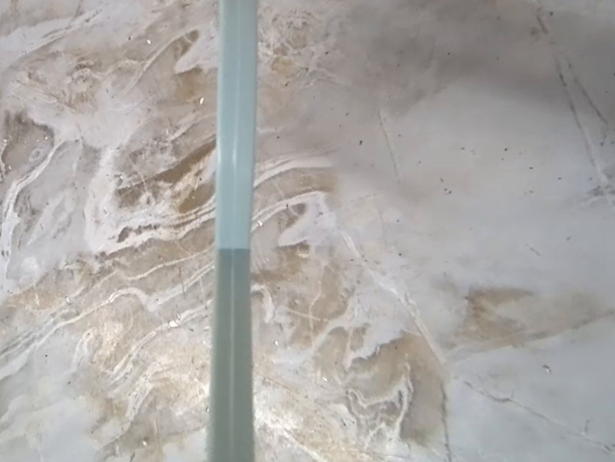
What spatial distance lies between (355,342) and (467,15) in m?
0.140

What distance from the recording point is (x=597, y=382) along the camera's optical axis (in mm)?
249

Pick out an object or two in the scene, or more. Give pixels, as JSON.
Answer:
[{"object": "brush", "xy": [235, 102]}]

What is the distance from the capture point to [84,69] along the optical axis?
11.05 inches

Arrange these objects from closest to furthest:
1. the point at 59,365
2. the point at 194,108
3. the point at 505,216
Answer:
the point at 505,216 → the point at 194,108 → the point at 59,365

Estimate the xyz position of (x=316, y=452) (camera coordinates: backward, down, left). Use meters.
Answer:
(-0.272, 0.093, -0.002)

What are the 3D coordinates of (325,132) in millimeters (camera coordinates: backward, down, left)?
(-261, -42, -6)

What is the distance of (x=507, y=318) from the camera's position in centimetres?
25.3

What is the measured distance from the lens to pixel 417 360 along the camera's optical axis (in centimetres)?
26.1

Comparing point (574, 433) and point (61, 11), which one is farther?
point (61, 11)

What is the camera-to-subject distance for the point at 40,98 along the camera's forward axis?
287 mm

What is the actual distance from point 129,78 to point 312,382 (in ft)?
0.536

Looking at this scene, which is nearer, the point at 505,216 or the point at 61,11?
the point at 505,216

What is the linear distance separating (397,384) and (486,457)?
4.3 centimetres

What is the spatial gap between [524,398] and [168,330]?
15.9 cm

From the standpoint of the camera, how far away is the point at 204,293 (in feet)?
0.910

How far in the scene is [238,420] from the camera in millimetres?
99

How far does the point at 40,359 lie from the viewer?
29.8 centimetres
